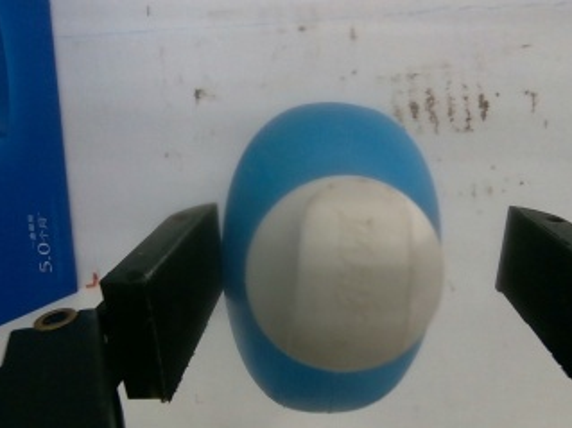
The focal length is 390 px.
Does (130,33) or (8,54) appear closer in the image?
(8,54)

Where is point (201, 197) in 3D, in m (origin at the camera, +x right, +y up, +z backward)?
(-0.052, 0.010, -0.252)

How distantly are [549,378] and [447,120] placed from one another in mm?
191

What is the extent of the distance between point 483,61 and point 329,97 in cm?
10.2

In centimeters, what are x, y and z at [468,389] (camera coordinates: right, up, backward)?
(12.5, -12.0, -25.4)

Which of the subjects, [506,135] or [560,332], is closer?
[560,332]

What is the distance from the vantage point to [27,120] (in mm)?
222

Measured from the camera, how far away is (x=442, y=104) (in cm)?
24.1

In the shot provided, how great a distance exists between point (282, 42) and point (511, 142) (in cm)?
16.1

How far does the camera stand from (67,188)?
10.03 inches

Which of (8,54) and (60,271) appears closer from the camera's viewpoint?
(8,54)

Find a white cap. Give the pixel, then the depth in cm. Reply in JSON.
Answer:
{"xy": [338, 276], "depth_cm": 5.4}

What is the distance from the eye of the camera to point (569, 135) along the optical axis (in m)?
0.239

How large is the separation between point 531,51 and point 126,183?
0.272m

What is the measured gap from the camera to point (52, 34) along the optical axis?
24.9 centimetres

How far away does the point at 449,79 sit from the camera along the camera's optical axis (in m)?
0.240

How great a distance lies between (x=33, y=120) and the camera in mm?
226

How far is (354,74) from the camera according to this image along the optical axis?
243 mm
